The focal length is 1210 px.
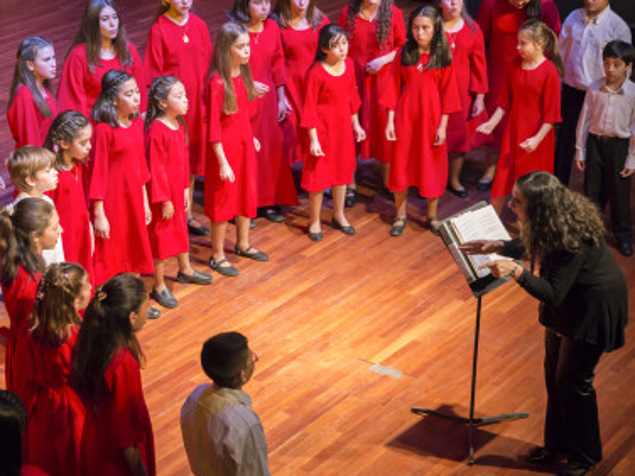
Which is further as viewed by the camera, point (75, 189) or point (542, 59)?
point (542, 59)

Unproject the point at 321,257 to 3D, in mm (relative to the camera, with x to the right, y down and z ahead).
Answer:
(23, 103, 6388)

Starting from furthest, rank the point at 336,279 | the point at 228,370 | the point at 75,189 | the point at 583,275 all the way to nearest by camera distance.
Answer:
the point at 336,279
the point at 75,189
the point at 583,275
the point at 228,370

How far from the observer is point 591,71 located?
657 cm

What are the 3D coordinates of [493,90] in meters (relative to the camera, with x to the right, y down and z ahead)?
(1.04, -0.87, 7.12)

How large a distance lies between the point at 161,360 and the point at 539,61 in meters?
2.50

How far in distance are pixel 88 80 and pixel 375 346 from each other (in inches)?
78.1

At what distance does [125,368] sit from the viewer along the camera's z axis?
3.61m

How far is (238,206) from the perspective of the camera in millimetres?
6183

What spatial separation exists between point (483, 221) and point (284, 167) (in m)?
2.26

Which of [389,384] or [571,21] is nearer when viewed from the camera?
[389,384]

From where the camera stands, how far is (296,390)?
520 cm

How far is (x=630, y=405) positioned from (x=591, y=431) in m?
0.58

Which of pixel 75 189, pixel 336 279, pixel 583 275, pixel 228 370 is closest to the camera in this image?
pixel 228 370

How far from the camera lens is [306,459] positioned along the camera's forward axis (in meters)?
4.73

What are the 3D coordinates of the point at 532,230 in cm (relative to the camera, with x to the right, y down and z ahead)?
(77, -3, 429)

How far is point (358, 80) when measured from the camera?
6808mm

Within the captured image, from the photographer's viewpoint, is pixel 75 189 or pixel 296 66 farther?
pixel 296 66

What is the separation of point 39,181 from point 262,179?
1.99 meters

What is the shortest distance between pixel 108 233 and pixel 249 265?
0.99m

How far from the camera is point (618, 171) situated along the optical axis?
20.6 ft

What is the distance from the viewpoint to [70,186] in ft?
17.0

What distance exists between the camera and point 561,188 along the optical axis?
4.29m
